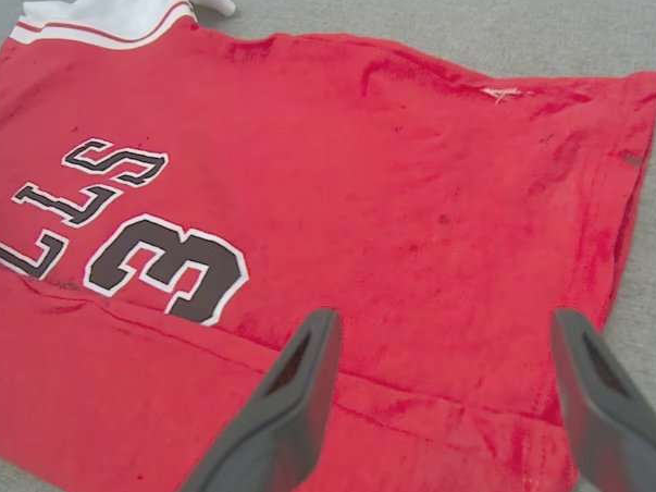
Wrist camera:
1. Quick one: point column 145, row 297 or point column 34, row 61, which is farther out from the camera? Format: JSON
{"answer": "point column 34, row 61"}
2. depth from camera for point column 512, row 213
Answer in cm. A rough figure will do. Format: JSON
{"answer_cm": 22}
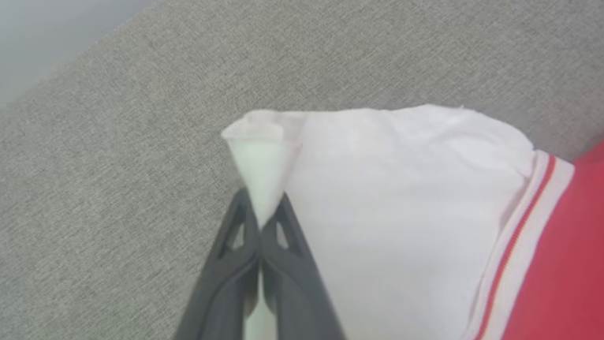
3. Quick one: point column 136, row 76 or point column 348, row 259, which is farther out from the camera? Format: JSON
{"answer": "point column 136, row 76"}
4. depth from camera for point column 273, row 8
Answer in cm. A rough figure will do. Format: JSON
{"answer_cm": 23}
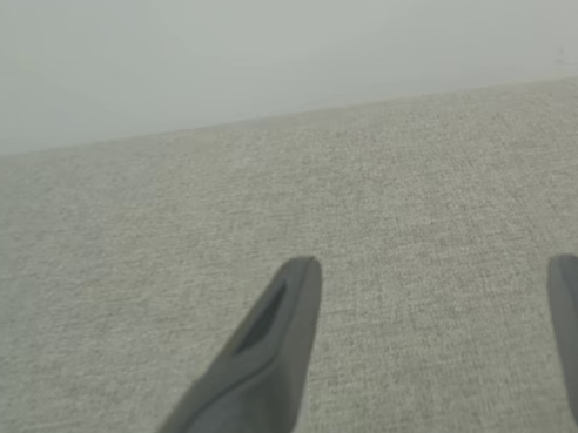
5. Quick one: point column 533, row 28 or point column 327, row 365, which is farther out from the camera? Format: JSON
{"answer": "point column 533, row 28"}
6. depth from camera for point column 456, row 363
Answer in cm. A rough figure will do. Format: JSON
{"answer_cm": 16}
